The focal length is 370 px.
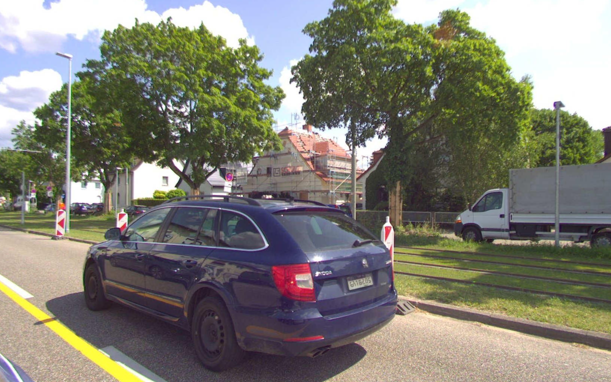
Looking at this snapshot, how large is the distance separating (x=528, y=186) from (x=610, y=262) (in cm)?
405

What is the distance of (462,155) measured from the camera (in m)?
21.0

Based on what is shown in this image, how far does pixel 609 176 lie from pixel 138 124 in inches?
993

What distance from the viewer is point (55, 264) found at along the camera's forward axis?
9.14 m

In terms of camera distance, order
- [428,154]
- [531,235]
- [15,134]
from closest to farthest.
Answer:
[531,235] → [428,154] → [15,134]

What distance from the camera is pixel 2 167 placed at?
196 feet

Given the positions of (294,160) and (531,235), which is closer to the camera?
(531,235)

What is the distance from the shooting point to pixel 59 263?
9241 mm

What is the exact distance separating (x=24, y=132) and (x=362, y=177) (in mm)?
43543

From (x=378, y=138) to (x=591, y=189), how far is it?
1155 centimetres

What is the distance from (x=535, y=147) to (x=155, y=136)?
89.6 ft

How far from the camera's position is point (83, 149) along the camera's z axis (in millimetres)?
40023

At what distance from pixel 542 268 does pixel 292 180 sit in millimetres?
31006

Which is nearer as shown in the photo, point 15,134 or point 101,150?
point 101,150

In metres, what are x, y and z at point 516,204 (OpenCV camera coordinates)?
(7.55, 0.47, 13.15)

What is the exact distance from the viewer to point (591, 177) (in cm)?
1176

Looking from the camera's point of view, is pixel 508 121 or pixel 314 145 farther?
pixel 314 145

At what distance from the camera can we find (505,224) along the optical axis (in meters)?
13.4

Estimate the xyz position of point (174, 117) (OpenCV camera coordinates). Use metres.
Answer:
(-11.15, -6.04, 32.13)

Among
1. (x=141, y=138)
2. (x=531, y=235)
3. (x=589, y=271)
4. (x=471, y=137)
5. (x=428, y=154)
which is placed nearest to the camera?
(x=589, y=271)

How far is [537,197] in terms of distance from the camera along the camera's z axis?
12748mm

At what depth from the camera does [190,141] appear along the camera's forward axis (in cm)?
2444

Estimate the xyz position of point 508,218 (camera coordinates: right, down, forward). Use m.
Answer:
(7.36, 0.98, 13.39)
